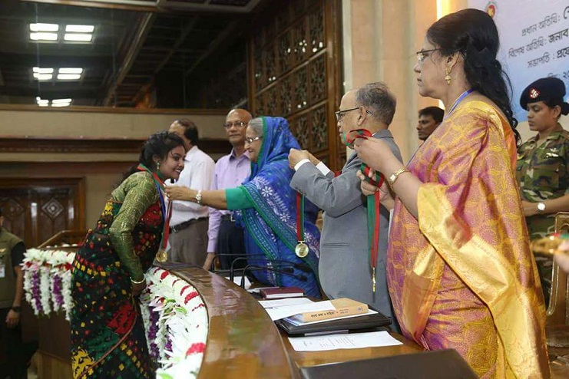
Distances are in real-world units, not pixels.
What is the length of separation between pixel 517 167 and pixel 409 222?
200 centimetres

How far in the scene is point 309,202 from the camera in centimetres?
278

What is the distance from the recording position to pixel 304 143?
23.0 ft

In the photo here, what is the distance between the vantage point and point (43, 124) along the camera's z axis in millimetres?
8625

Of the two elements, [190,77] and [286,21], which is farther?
[190,77]

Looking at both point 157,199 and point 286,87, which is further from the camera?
point 286,87

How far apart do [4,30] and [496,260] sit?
895cm

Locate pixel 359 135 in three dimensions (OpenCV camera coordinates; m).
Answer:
(0.21, -0.15, 1.66)

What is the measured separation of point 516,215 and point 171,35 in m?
8.67

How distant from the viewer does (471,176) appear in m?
1.46

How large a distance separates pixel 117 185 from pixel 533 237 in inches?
85.6

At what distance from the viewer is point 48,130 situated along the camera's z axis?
28.3 ft

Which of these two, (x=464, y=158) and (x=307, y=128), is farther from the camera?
(x=307, y=128)

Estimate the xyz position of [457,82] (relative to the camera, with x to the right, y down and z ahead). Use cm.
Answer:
(46, -29, 160)

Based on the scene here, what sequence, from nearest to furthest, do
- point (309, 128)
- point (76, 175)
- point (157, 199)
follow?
point (157, 199), point (309, 128), point (76, 175)

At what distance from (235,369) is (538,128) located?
8.99ft

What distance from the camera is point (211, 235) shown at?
3844 millimetres

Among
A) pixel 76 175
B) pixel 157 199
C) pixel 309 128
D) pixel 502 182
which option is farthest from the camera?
pixel 76 175

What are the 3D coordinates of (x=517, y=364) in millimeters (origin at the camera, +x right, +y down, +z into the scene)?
(542, 405, 1391)

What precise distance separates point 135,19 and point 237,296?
794 cm

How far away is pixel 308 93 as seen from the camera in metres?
6.79

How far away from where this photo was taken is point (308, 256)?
2703 mm

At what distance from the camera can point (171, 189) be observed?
289 cm
